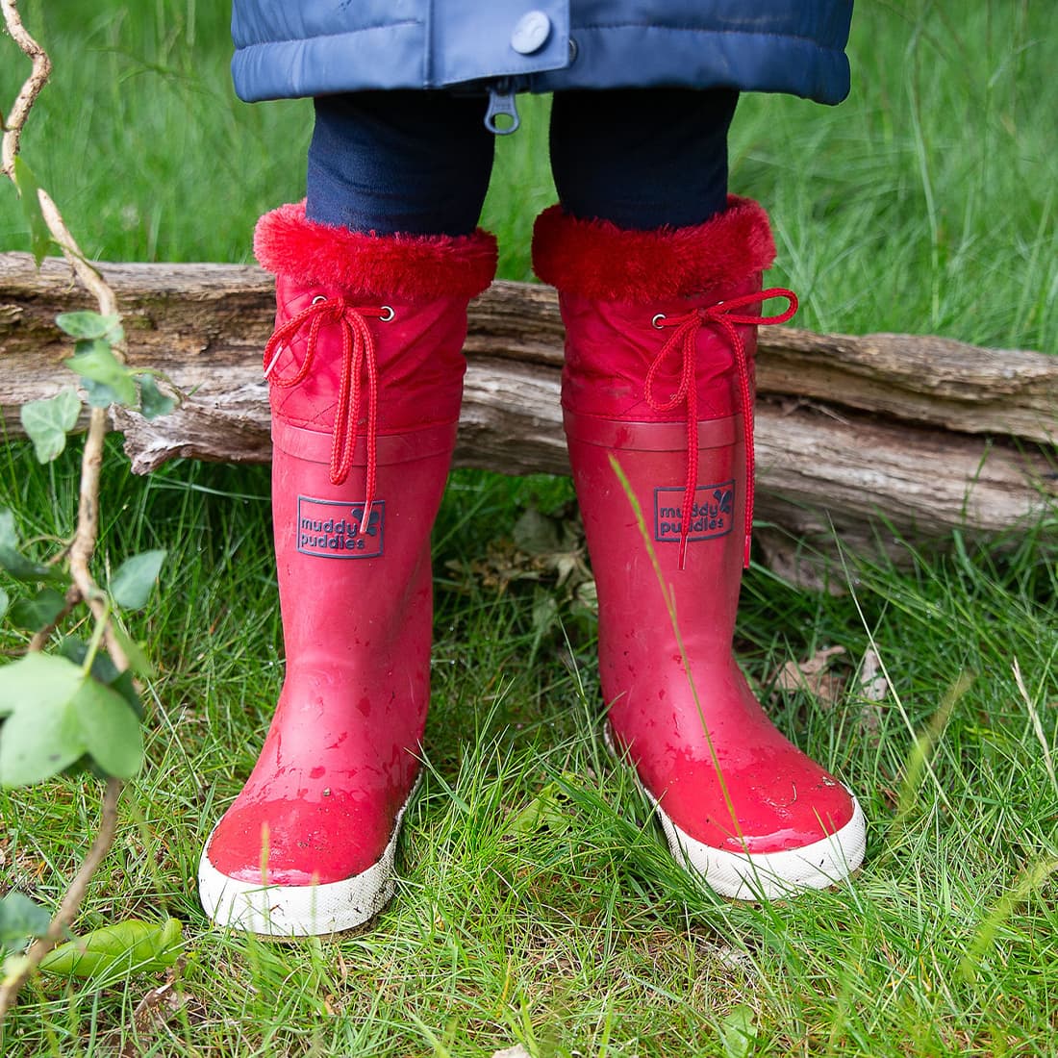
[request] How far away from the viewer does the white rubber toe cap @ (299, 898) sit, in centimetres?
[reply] I'd estimate 69.1 centimetres.
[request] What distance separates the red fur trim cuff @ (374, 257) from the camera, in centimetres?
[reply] About 69.8 centimetres from the camera.
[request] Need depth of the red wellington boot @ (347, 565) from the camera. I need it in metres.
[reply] Roughly 0.732 metres from the viewpoint.
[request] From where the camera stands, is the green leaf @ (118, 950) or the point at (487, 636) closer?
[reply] Pretty sure it's the green leaf @ (118, 950).
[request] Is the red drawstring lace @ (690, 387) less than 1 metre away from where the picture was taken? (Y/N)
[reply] Y.
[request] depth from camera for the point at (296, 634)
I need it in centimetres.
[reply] Looks like 74.9 centimetres.
